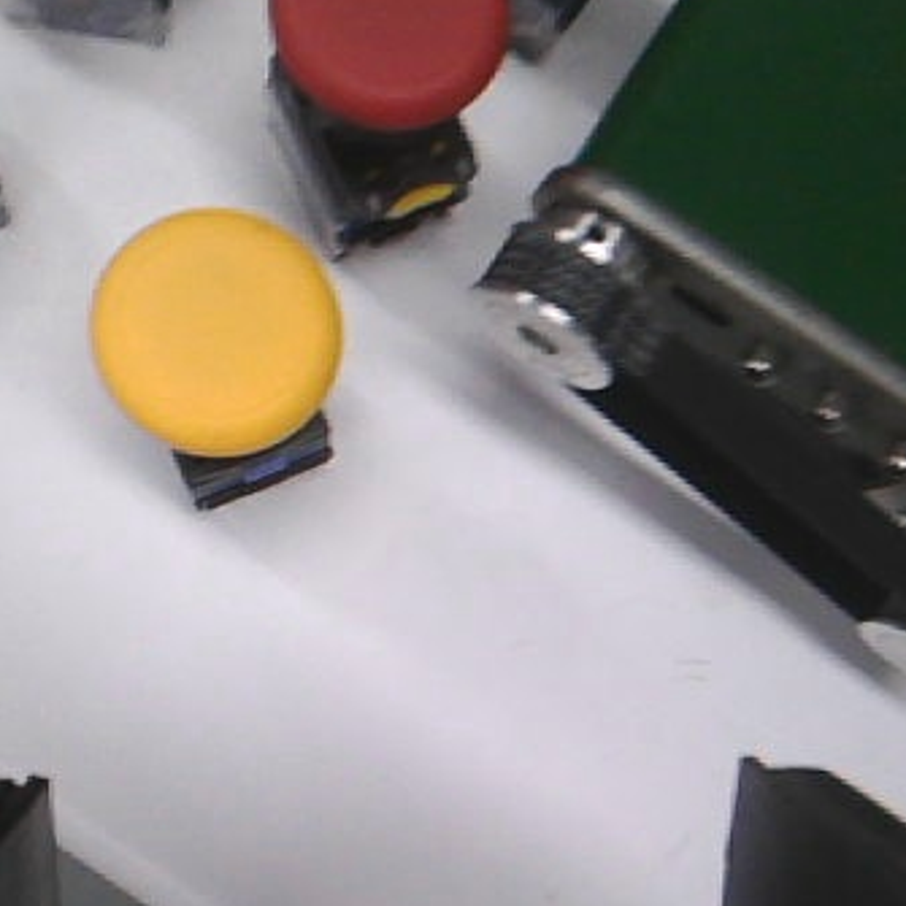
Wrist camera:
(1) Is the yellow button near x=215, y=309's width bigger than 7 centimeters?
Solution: no
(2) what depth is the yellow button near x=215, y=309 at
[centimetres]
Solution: Roughly 20.0 centimeters.
